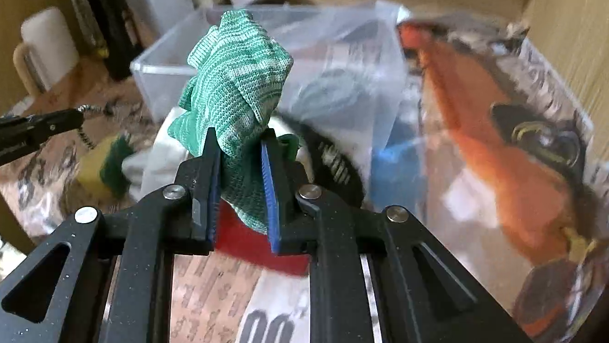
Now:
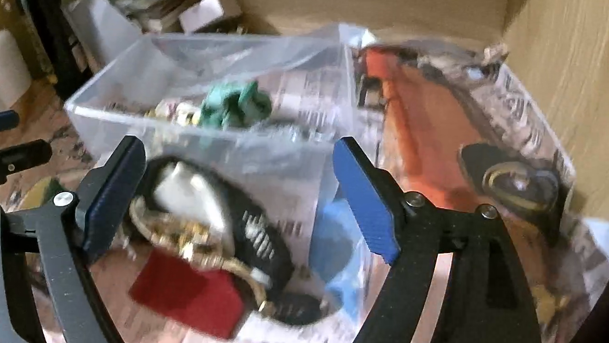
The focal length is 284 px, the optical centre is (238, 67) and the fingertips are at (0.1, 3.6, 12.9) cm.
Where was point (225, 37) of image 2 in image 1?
[277, 8]
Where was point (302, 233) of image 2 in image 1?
[362, 174]
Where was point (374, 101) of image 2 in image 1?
[412, 67]
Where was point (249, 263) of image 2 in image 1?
[328, 189]
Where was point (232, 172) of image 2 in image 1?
[295, 121]
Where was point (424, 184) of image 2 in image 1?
[463, 135]
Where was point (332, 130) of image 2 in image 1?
[377, 91]
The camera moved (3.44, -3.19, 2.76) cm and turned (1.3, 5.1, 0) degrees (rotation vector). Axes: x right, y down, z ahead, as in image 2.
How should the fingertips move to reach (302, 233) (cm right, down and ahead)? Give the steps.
Same point in image 1: (362, 174)
Lens distortion: too large to triangulate
Estimated depth ≈ 18.5 cm
Right of the camera ≈ 4.8 cm
Down from the camera ≈ 12.5 cm
From the fingertips = (right, down, depth) - fingertips = (4.8, 12.5, 18.5) - (0.1, 3.6, 12.9) = (4.7, 8.9, 5.6) cm
Between the fingers? no
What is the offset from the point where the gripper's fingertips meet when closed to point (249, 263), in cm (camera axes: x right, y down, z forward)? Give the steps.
Same point in image 1: (328, 189)
Lens distortion: too large to triangulate
Estimated depth ≈ 13.1 cm
Right of the camera ≈ 0.6 cm
Down from the camera ≈ 10.9 cm
From the fingertips = (right, down, depth) - fingertips = (0.6, 10.9, 13.1) - (0.1, 3.6, 12.9) = (0.5, 7.3, 0.2) cm
Between the fingers? no
